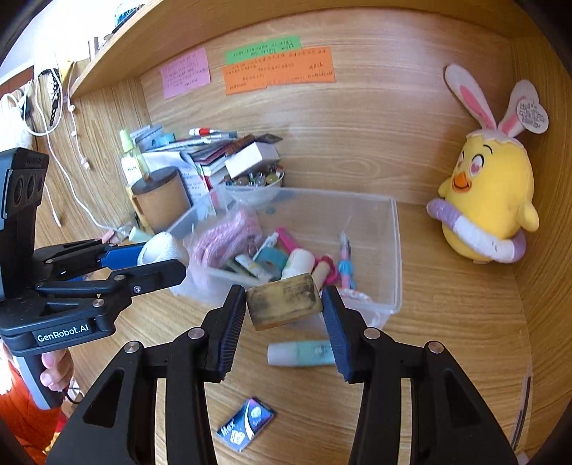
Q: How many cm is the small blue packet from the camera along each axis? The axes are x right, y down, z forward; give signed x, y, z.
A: (-2.6, 14.8, 14.1)
